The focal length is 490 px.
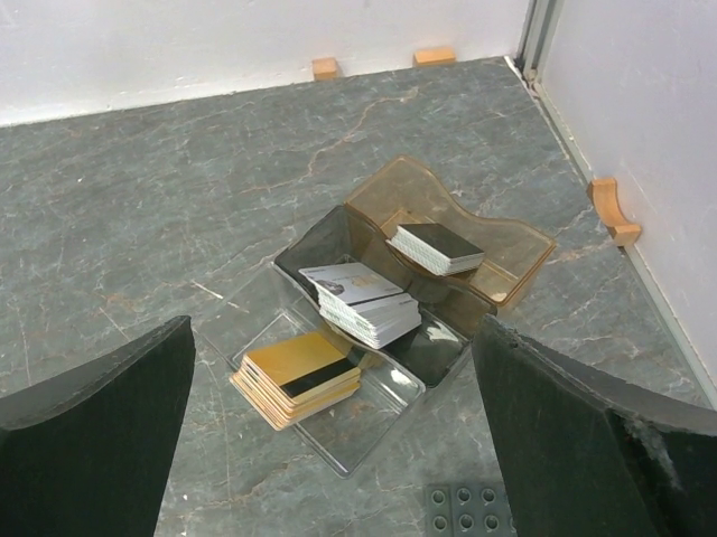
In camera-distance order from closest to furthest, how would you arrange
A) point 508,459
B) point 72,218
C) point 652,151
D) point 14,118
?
point 508,459, point 652,151, point 72,218, point 14,118

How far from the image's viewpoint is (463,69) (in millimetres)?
627

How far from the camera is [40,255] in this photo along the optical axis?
484 mm

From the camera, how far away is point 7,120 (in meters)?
0.618

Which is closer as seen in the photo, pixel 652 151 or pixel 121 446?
pixel 121 446

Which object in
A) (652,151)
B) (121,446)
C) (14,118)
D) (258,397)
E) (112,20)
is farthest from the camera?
(14,118)

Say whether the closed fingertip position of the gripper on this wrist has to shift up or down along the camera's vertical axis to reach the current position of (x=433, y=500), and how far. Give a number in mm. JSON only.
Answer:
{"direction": "down", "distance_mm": 141}

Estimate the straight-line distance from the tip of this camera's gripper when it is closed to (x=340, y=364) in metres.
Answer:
0.245

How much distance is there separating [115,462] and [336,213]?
1.093 feet

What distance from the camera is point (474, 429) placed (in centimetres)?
36.9

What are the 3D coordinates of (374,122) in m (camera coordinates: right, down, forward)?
(0.019, -0.173, 0.576)

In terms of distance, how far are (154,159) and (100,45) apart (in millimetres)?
168

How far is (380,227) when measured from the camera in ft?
1.348

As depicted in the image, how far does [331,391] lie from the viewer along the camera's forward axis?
1.160ft

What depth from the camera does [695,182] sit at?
420 mm

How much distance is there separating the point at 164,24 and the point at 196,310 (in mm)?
371

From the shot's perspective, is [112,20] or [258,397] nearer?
[258,397]

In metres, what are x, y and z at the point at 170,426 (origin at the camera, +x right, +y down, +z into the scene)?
(-0.049, 0.042, 0.125)

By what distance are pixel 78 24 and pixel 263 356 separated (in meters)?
0.488

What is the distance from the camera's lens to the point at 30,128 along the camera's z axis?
606mm

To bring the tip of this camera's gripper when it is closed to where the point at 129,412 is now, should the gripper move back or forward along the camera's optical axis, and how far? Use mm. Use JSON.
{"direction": "back", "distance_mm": 50}

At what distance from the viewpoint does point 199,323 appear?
1.409 feet

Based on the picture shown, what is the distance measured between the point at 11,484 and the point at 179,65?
25.67 inches

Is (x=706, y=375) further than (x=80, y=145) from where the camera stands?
No

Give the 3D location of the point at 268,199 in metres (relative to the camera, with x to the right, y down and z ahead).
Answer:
(-0.096, -0.073, 0.513)

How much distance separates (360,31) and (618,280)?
0.428 m

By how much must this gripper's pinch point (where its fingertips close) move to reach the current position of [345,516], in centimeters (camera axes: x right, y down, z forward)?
(-0.1, 15.6, 18.7)
